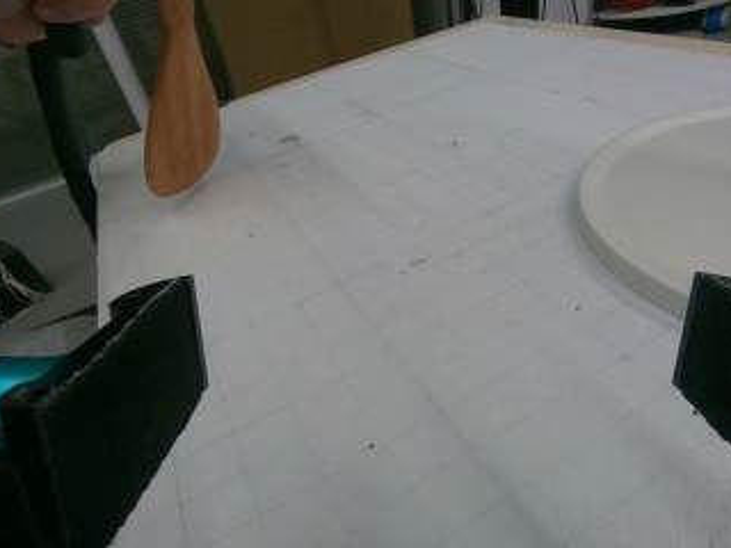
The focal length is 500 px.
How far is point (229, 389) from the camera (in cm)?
21.1
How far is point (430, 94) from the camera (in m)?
0.468
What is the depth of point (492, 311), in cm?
21.7
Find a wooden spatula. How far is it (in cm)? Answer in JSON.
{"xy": [181, 138], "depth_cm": 34.2}
